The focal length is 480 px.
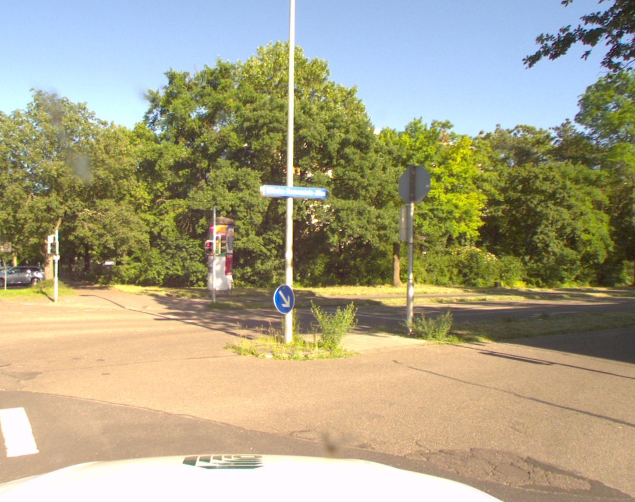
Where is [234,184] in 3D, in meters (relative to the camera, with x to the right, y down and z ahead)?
(-5.73, -4.39, 32.08)

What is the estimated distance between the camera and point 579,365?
32.0ft

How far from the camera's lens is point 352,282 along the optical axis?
43297 mm

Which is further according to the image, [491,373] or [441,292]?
[441,292]

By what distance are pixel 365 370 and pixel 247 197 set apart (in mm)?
24687

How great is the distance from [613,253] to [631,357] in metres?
58.8

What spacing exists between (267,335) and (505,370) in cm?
440

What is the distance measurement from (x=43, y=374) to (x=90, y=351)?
2017 millimetres

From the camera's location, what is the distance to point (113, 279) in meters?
34.2

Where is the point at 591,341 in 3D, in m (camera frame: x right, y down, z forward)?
(6.31, 2.18, 13.18)

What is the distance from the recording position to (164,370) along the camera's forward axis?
693cm

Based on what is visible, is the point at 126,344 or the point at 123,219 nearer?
the point at 126,344

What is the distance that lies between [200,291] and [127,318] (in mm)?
12457

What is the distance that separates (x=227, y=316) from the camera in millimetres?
16408

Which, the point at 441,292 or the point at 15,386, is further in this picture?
the point at 441,292

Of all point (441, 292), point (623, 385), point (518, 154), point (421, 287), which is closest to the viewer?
point (623, 385)

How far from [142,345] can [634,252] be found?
61.4 metres

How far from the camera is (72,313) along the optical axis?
15.2 metres

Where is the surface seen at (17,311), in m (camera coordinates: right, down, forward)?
(-10.66, 2.10, 15.37)

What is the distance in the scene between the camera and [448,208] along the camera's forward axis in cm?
3365

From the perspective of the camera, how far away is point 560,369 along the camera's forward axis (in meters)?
9.10

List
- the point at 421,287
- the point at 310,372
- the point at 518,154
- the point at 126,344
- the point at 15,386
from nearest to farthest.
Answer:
the point at 15,386, the point at 310,372, the point at 126,344, the point at 421,287, the point at 518,154

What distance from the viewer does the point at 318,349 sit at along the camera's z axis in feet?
30.8
